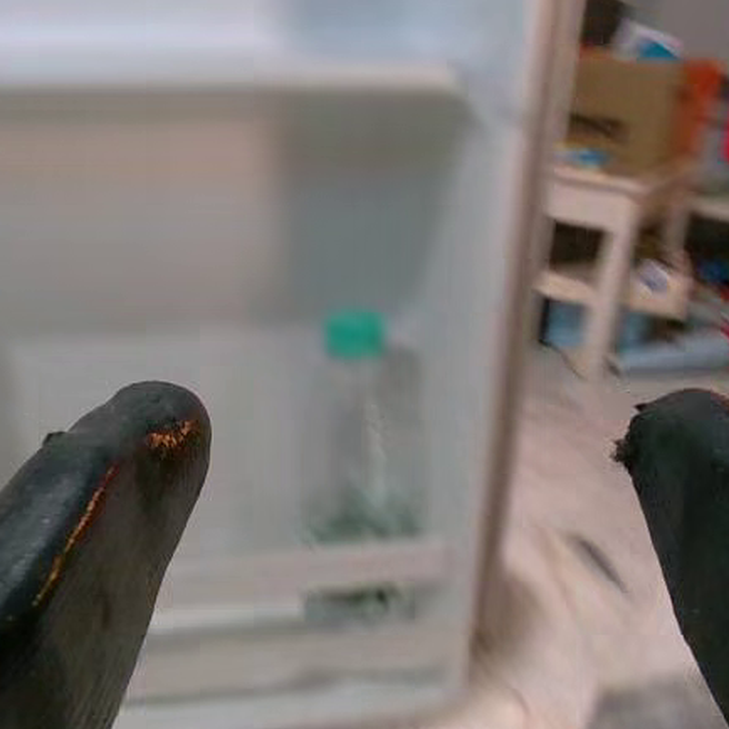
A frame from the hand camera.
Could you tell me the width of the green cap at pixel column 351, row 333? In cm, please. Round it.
about 3 cm

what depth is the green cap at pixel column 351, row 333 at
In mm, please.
about 328 mm

